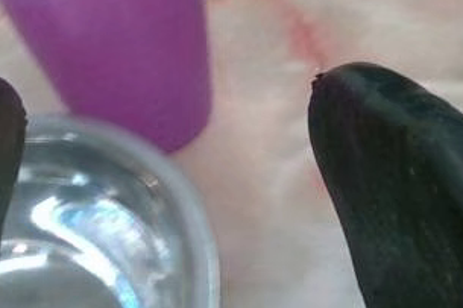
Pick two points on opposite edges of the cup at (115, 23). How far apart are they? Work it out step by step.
True size ≈ 6.3 cm
Edge pixels: (18, 33), (206, 14)
Apparent size = sqrt((206 - 18)^2 + (33 - 14)^2) = 189 px
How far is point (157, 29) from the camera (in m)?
0.19
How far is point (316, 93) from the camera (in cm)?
10.1
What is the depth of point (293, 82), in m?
0.23
